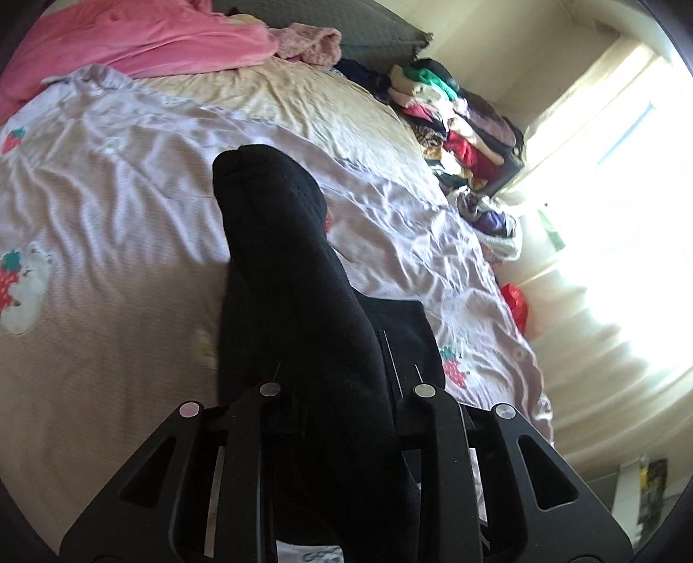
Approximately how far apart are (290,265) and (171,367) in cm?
16.1

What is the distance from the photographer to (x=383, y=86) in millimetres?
1381

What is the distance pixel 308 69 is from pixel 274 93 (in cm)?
64.9

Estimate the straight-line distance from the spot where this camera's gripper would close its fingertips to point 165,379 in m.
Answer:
0.154

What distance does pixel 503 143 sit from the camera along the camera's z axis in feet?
4.746

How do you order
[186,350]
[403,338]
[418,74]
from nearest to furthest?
[186,350]
[403,338]
[418,74]

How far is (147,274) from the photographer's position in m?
0.195

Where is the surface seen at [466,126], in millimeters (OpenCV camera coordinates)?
(749, -930, 1350)

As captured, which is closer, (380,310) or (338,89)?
(380,310)

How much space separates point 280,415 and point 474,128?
1.834 m

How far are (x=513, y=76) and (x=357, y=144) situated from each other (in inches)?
91.81

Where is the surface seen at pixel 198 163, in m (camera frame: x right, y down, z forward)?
(-0.185, -0.141, 0.274)

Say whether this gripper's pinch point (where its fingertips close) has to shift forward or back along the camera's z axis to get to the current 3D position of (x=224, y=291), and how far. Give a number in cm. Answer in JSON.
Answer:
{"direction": "forward", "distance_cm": 10.5}

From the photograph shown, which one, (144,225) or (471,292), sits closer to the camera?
(144,225)

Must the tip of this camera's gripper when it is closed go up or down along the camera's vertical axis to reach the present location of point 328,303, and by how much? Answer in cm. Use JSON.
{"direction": "up", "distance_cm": 2.5}

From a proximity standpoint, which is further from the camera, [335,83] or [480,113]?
[480,113]

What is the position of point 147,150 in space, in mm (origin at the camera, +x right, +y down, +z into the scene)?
(-252, -160, 239)

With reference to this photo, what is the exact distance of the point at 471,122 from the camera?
53.45 inches

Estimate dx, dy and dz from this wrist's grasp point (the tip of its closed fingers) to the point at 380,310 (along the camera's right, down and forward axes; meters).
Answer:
(0.041, 0.006, 0.186)

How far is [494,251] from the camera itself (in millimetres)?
1350

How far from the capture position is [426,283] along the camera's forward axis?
41.0 cm

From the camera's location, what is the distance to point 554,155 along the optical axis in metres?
1.215

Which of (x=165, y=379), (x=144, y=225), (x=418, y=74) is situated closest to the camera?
(x=165, y=379)

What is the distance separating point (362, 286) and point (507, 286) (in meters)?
1.401

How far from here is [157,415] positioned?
0.145m

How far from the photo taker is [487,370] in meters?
0.390

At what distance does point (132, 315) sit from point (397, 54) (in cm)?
201.8
